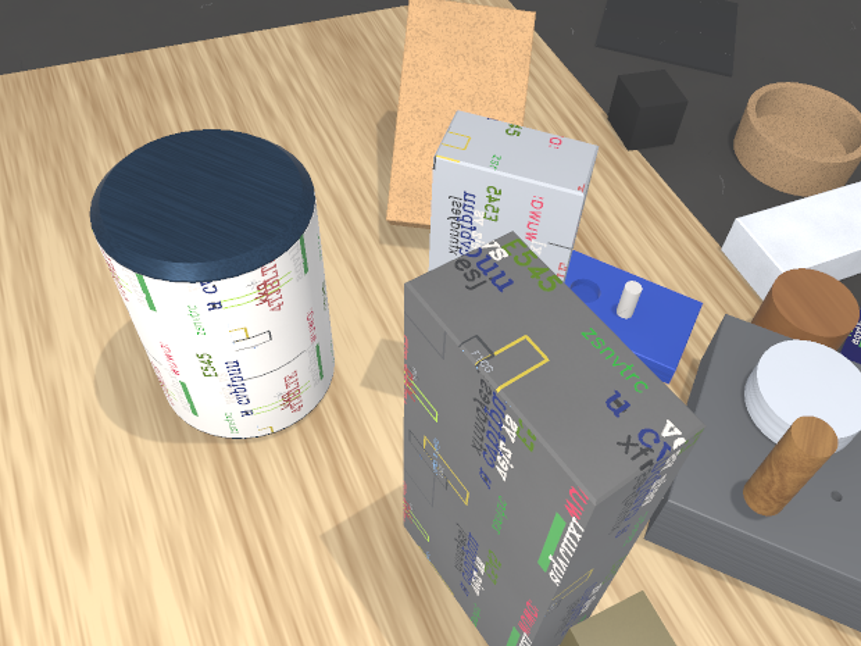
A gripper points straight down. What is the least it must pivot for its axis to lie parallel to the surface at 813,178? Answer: About 2 deg.
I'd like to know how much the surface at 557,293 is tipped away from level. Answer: About 0 deg.
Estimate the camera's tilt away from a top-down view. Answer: About 38 deg.
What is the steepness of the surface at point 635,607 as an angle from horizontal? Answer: About 0 deg.
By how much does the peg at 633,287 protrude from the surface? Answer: About 19 mm.
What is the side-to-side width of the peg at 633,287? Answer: About 8 mm.
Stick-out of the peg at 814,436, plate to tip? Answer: About 47 mm.
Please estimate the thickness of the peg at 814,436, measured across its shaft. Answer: About 16 mm.
